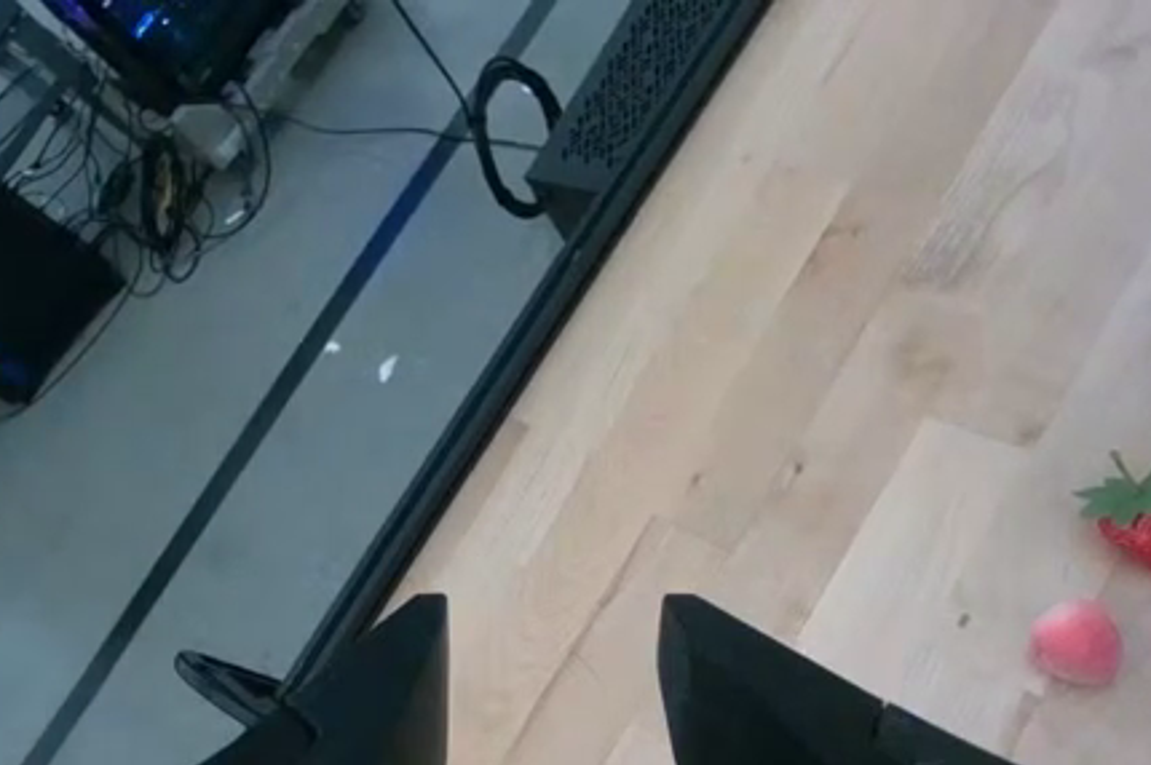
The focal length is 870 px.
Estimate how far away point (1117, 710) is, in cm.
33.6
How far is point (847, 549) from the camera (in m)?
0.406
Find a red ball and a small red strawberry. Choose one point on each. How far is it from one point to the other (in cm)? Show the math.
Red ball: at (1077, 637), depth: about 32.9 cm
Small red strawberry: at (1144, 509), depth: about 33.3 cm
Gap in the image plane: about 5.7 cm
Depth gap = 33.3 - 32.9 = 0.4 cm
Straight-line distance = sqrt(gap in the image plane^2 + depth gap^2) = sqrt(5.7^2 + 0.4^2) = 5.7 cm
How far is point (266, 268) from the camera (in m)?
2.038
